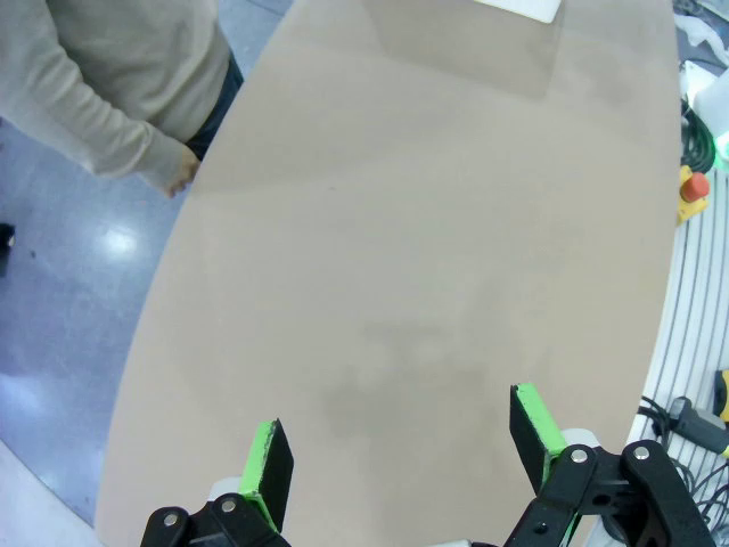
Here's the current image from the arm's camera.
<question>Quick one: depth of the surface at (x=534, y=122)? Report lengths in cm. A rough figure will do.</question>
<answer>45 cm</answer>
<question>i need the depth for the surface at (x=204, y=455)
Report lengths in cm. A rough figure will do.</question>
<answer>43 cm</answer>
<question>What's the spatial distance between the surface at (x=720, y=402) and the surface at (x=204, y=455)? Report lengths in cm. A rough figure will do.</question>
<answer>75 cm</answer>
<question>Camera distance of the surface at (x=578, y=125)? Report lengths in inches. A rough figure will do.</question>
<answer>17 in</answer>
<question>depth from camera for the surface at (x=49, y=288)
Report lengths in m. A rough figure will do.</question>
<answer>1.46 m</answer>
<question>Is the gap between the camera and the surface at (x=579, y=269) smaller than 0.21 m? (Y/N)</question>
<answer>N</answer>
